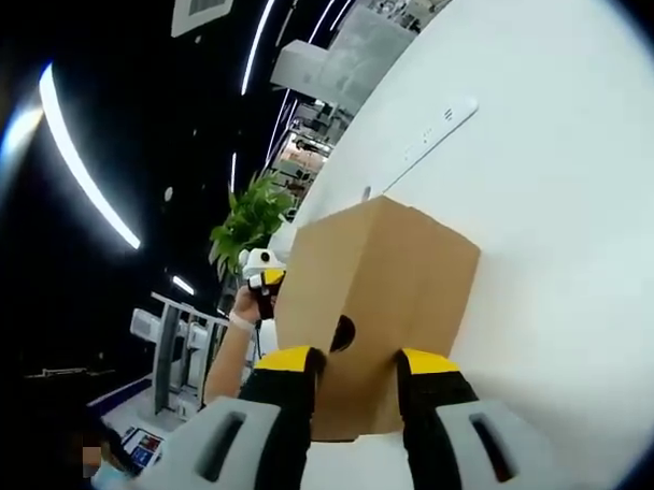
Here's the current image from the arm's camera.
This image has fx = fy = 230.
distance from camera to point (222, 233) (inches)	27
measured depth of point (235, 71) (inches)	116
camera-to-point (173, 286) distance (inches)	128
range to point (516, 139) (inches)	5
